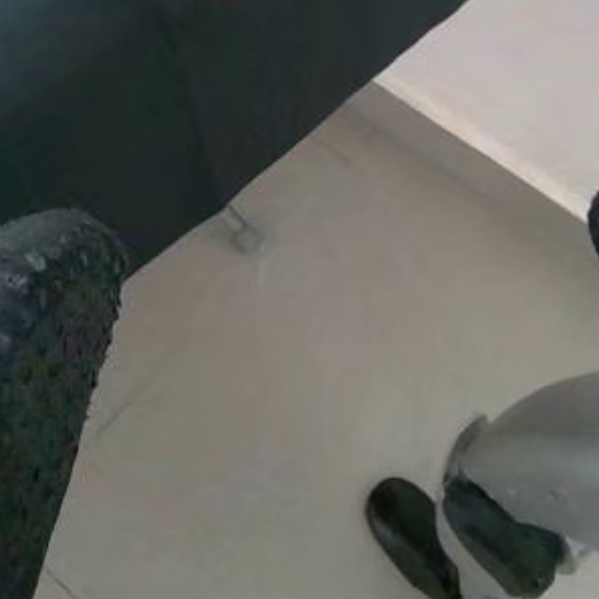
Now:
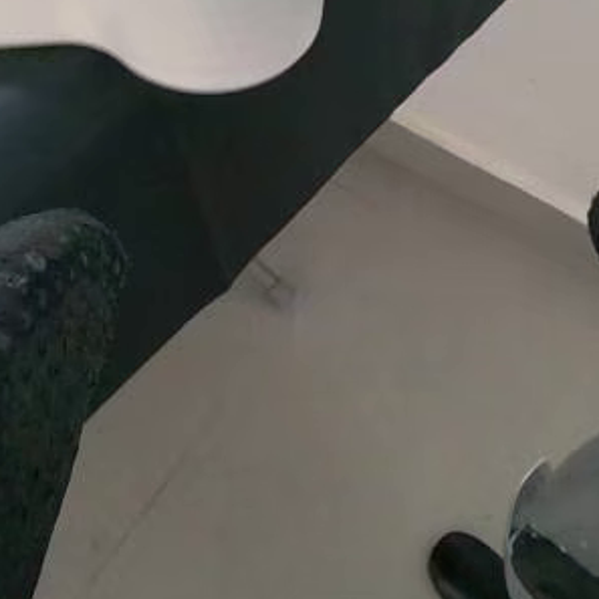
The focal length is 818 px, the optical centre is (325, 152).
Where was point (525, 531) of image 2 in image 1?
[457, 478]
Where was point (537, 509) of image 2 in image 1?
[470, 458]
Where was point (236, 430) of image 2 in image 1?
[194, 365]
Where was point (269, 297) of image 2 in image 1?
[235, 242]
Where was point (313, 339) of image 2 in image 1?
[276, 285]
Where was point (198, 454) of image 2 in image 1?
[155, 385]
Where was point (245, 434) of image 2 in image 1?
[202, 370]
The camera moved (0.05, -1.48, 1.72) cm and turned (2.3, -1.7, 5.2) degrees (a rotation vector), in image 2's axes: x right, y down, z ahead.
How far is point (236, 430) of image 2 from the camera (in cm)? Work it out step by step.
In image 1: (194, 365)
Lens distortion: small
Without the rotation = (194, 365) rotated by (-2.3, 1.7, -5.2) degrees = (239, 410)
Parallax in y = 410 - 430 = -20 px
Pixels from centre = 410 - 152 = 258 px
Depth = (focal length × move down - pixels from centre × move ahead) / parallax = (818 × (-1.48) - 258 × 1.72) / (-20) = (-1210.64 - 443.76) / (-20) = -1654.4 / (-20) = 82.7 cm
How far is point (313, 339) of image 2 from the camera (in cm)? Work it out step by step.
In image 1: (276, 285)
Lens distortion: small
Without the rotation = (276, 285) rotated by (-2.3, 1.7, -5.2) degrees = (314, 322)
Parallax in y = 322 - 339 = -17 px
Pixels from centre = 322 - 152 = 170 px
Depth = (focal length × move down - pixels from centre × move ahead) / parallax = (818 × (-1.48) - 170 × 1.72) / (-17) = (-1210.64 - 292.4) / (-17) = -1503.04 / (-17) = 88.4 cm
